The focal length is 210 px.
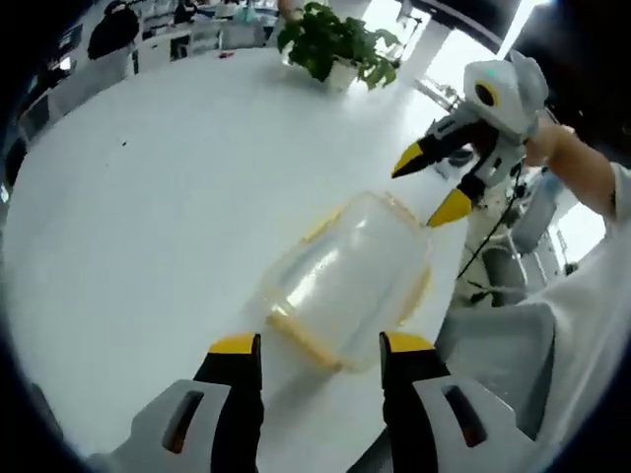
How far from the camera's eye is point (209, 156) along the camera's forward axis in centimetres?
26.6

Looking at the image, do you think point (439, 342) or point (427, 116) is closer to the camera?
point (439, 342)

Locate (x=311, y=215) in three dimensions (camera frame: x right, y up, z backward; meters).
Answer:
(-0.013, 0.028, -0.270)

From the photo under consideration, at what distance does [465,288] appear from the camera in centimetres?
127.2

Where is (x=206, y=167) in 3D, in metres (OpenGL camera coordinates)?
(-0.164, 0.100, -0.256)

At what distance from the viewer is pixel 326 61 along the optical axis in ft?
1.387

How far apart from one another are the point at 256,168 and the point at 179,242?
0.151 m

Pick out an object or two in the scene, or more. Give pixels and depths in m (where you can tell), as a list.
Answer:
- potted plant [336,40]
- white table [147,197]: 0.202 m
- clear plastic food container [344,277]

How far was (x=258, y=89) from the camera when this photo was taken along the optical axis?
422 mm

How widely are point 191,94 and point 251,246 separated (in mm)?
448

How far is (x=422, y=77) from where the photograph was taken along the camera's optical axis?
11.070 feet

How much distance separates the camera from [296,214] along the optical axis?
10.37 inches

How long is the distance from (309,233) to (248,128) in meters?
0.234

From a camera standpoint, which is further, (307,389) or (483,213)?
(483,213)

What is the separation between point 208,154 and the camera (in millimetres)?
268

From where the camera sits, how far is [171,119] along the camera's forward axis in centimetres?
28.4

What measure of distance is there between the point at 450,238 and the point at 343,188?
0.766 feet

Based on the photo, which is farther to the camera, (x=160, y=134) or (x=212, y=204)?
(x=160, y=134)
